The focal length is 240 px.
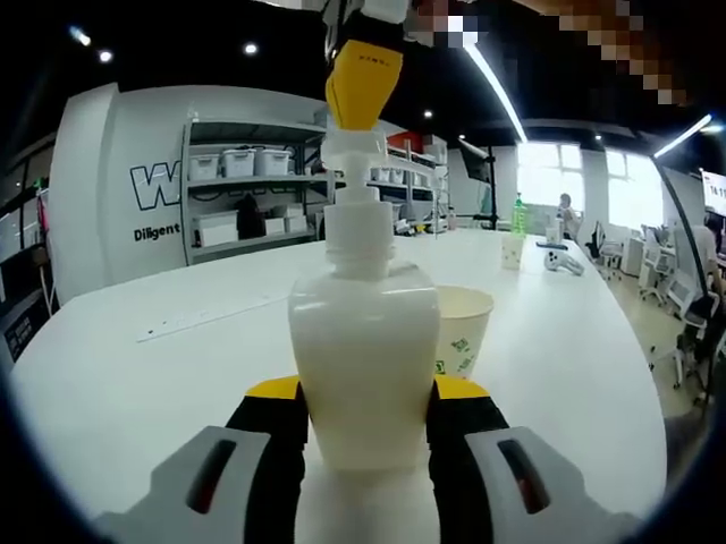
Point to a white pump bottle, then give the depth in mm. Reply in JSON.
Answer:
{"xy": [363, 363], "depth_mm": 84}

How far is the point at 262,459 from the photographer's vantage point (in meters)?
0.048

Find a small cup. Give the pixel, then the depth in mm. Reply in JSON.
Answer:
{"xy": [516, 249], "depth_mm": 550}

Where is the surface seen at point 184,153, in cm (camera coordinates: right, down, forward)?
(-153.3, -99.5, 136.1)

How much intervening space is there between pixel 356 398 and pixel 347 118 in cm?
12.1

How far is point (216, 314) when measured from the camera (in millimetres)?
363

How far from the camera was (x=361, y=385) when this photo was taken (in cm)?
8.6

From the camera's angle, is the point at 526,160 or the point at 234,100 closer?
the point at 234,100

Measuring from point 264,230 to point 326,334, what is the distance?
9.185 feet

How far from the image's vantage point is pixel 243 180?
1889 mm

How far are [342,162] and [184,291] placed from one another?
60.5cm

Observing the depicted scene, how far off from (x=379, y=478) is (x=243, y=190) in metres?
3.090

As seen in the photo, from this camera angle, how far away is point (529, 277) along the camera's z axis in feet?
1.659

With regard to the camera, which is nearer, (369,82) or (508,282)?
(369,82)

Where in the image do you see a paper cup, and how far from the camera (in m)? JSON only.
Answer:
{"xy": [467, 329], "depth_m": 0.153}

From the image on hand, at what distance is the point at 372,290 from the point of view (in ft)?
0.284

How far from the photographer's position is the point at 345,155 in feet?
0.299

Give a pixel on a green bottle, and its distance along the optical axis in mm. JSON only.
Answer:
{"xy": [520, 220], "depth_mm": 1133}

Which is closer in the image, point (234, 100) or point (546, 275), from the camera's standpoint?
point (546, 275)

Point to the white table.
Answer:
(136, 385)

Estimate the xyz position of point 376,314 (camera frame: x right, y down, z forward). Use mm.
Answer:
(2, 14, 82)

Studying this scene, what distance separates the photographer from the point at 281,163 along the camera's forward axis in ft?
7.116
